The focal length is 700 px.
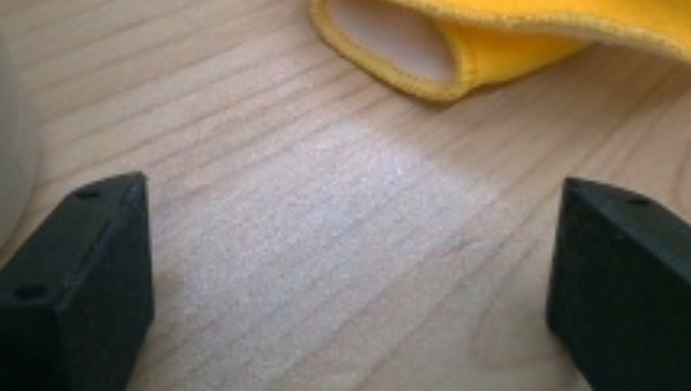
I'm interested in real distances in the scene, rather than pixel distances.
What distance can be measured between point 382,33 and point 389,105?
0.01 m

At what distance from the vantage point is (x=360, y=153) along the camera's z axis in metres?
0.12

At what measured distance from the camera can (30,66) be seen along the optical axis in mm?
124

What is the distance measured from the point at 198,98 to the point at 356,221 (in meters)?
0.04

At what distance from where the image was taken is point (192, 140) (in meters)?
0.12

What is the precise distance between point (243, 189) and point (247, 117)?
0.01 m

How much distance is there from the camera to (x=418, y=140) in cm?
12.3

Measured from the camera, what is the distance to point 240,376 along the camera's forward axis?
100mm

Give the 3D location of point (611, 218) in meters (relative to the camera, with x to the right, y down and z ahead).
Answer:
(0.030, 0.003, 0.082)

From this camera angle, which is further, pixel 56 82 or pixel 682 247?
pixel 56 82

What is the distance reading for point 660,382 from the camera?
7.5 centimetres

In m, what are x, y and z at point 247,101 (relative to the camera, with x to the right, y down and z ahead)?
(-0.018, -0.017, 0.124)

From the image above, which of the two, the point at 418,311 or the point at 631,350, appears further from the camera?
the point at 418,311

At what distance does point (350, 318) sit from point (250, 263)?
18mm

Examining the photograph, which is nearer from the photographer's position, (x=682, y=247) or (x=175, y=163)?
(x=682, y=247)

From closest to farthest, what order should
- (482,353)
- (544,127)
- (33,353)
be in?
1. (33,353)
2. (482,353)
3. (544,127)

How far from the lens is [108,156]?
0.381 feet

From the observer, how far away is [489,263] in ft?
0.37

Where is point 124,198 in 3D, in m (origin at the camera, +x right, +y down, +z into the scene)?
(-0.026, 0.000, 0.082)

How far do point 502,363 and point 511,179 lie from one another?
0.03m

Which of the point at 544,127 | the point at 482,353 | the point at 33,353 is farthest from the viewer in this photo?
the point at 544,127

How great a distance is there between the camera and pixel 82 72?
0.12 metres
